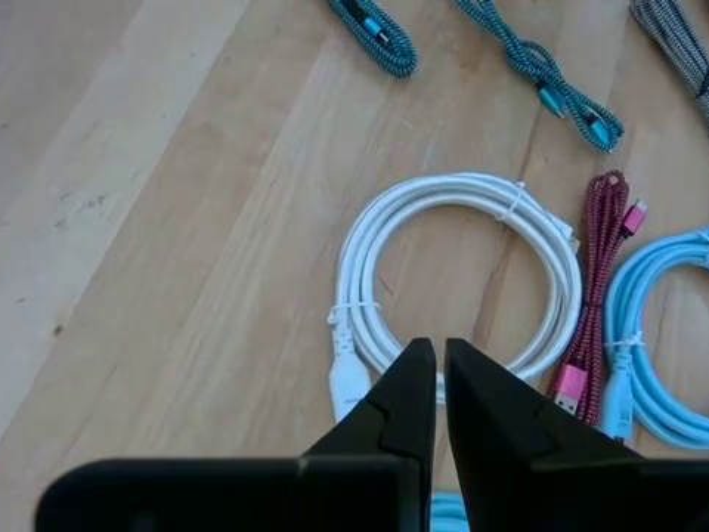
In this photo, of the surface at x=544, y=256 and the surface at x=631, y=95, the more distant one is the surface at x=631, y=95.
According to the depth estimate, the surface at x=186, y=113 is 25.9 cm from the camera.
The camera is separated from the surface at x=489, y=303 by 26.7 cm.
